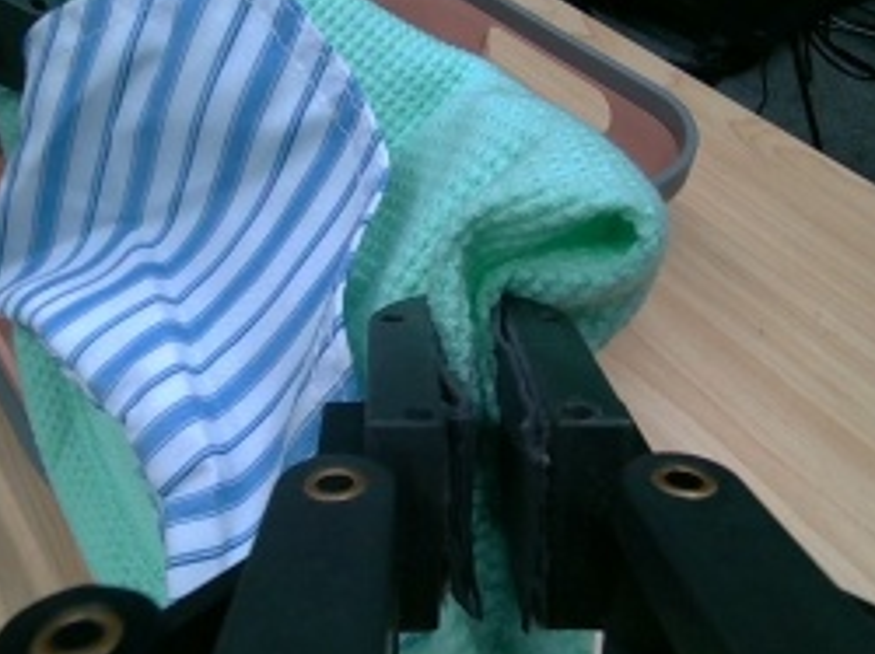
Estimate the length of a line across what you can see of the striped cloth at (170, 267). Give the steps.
Real size ~ 6.3 cm
Endpoints: (51, 352), (374, 123)
Size in the image = sqrt((374 - 51)**2 + (352 - 123)**2) = 396 px
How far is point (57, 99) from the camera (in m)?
0.132
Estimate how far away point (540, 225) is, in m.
0.097
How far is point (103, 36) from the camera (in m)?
0.125
